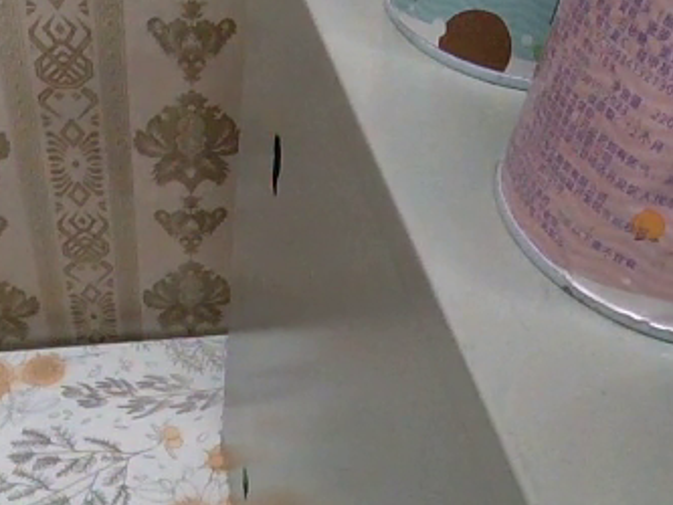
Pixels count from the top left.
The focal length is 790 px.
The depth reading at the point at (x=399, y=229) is 165 millimetres.
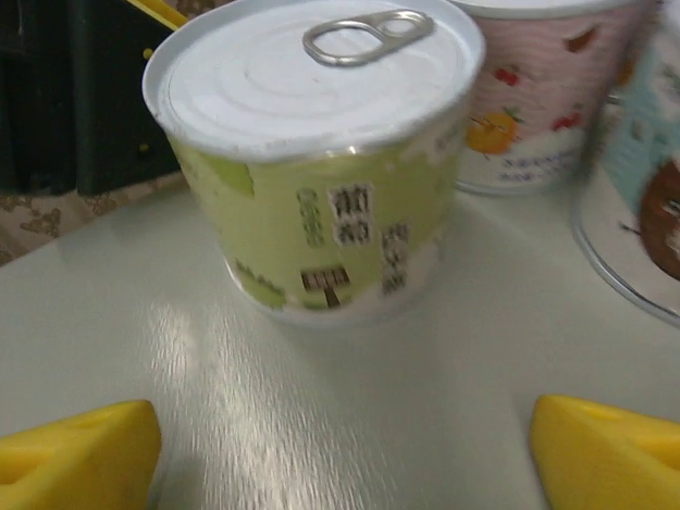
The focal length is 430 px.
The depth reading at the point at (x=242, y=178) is 80 millimetres.
